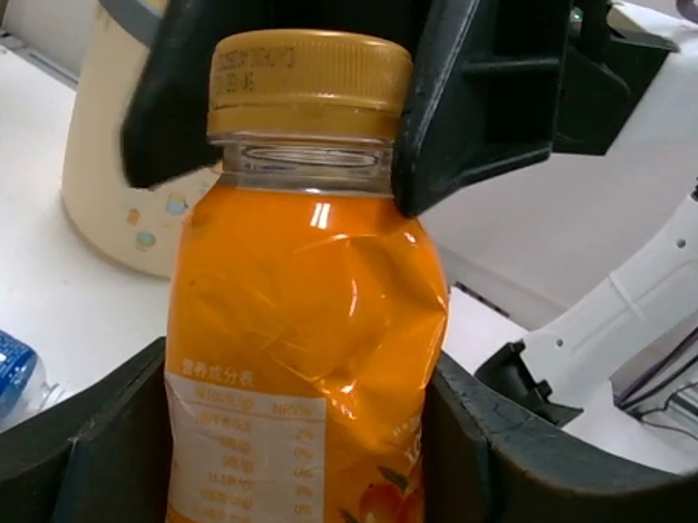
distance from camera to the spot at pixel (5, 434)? ~0.085 m
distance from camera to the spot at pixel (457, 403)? ~0.099 m
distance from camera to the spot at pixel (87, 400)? ~0.098 m
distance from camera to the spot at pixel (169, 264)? ~0.570 m
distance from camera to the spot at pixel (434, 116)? ~0.105 m
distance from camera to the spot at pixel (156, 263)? ~0.568 m
